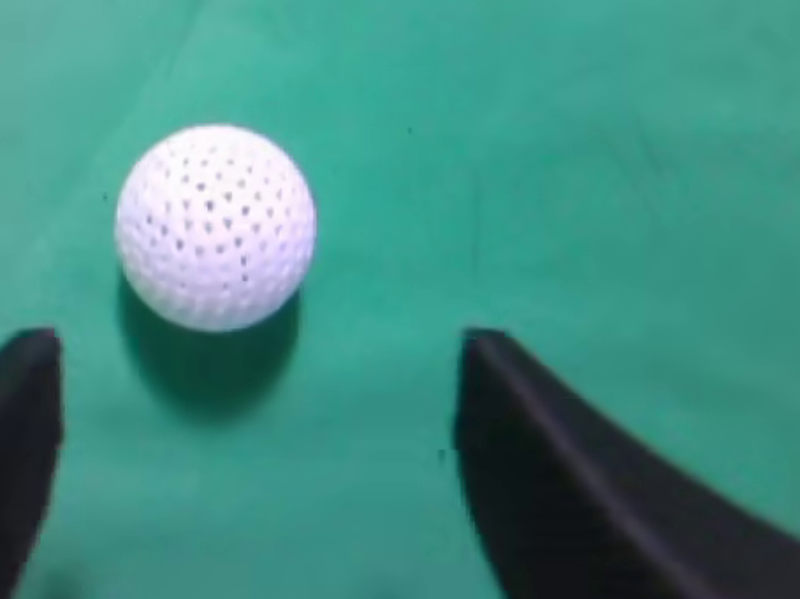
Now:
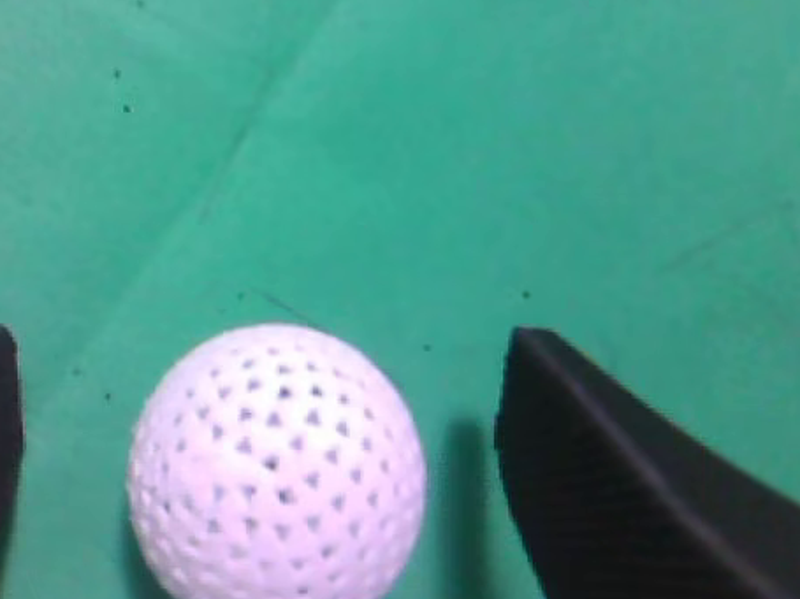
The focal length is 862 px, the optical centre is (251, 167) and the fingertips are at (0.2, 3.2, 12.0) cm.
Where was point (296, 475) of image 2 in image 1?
[217, 193]
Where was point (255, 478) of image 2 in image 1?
[191, 195]
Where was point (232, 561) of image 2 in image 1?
[178, 250]
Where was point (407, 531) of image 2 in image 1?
[299, 244]
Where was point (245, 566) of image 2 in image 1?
[186, 253]
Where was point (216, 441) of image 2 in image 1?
[167, 178]
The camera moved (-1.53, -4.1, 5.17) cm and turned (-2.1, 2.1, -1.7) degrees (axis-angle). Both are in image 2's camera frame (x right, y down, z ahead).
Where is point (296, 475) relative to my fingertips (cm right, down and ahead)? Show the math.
Match in image 1: (217, 193)
Lens distortion: small
With the camera's turn undone = (217, 193) rotated by (2.1, -2.1, 1.7) degrees = (185, 160)
Disparity in y = 160 - 475 = -315 px
Pixels from centre = 160 - 167 = -7 px
Depth = (focal length · move down - pixels from centre · move ahead) / disparity = (862 · (-4.1) - (-7) · 5.17) / (-315) = (-3534.2 - (-36.19)) / (-315) = -3498.01 / (-315) = 11.1 cm
Right of the camera = (x - centre x) · depth / focal length = (296 - 251) · 11.1 / 862 = 0.6 cm
Down from the camera = (y - centre y) · depth / focal length = (475 - 167) · 11.1 / 862 = 4.0 cm
Offset = (right, down, depth) - fingertips = (0.6, 4.0, 11.1) - (0.2, 3.2, 12.0) = (0.4, 0.8, -0.9) cm
Would the fingertips close on that exact spot? yes
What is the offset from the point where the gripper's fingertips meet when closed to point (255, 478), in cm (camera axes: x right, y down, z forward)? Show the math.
Match in image 1: (191, 195)
Lens distortion: small
With the camera's turn undone = (191, 195) rotated by (2.1, -2.1, 1.7) degrees = (159, 161)
Disparity in y = 161 - 478 = -317 px
Pixels from centre = 161 - 167 = -6 px
Depth = (focal length · move down - pixels from centre · move ahead) / disparity = (862 · (-4.1) - (-6) · 5.17) / (-317) = (-3534.2 - (-31.02)) / (-317) = -3503.18 / (-317) = 11.1 cm
Right of the camera = (x - centre x) · depth / focal length = (255 - 251) · 11.1 / 862 = 0.1 cm
Down from the camera = (y - centre y) · depth / focal length = (478 - 167) · 11.1 / 862 = 4.0 cm
Offset = (right, down, depth) - fingertips = (0.1, 4.0, 11.1) - (0.2, 3.2, 12.0) = (-0.1, 0.8, -0.9) cm
Would the fingertips close on that exact spot? yes
